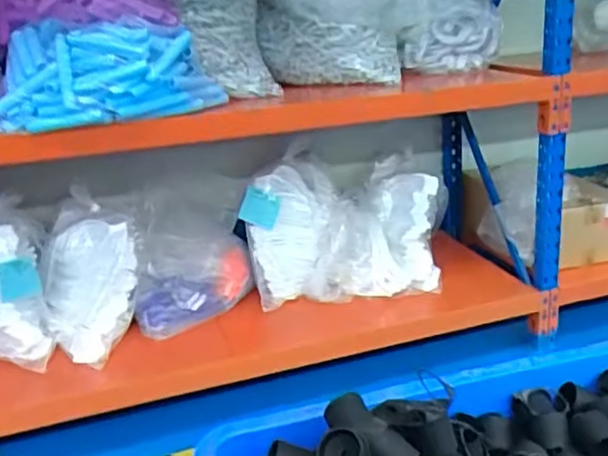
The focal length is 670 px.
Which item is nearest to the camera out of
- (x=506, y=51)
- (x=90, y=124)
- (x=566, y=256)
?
(x=90, y=124)

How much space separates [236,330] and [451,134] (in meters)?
0.921

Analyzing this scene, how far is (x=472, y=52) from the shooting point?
5.865ft

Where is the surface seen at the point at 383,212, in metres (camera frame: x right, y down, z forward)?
(0.232, -0.047, 1.952)

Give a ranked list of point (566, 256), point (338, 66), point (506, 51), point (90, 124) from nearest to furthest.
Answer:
point (90, 124) → point (338, 66) → point (566, 256) → point (506, 51)

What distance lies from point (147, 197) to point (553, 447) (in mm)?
1527

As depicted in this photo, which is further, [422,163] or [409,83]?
[422,163]

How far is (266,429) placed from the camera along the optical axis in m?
0.542

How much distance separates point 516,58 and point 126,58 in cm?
128.4

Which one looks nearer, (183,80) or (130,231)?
(183,80)

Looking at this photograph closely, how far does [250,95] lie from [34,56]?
0.472 metres

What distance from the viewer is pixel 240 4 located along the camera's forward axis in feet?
5.417

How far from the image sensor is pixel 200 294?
179.5 centimetres

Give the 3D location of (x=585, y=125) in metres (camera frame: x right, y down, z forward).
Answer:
(0.979, -0.356, 2.278)

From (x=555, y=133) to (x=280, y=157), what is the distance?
72.9 centimetres

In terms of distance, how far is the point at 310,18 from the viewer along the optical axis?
5.546ft

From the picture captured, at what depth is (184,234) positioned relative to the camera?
6.002 ft

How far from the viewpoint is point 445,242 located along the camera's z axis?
2.166 metres

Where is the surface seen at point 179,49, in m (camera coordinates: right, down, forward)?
(-0.247, -0.355, 1.349)

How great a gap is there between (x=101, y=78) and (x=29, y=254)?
61.9 centimetres

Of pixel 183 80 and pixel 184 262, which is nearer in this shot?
pixel 183 80

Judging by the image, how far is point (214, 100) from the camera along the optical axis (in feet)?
4.964

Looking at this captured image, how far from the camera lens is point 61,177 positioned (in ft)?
5.751
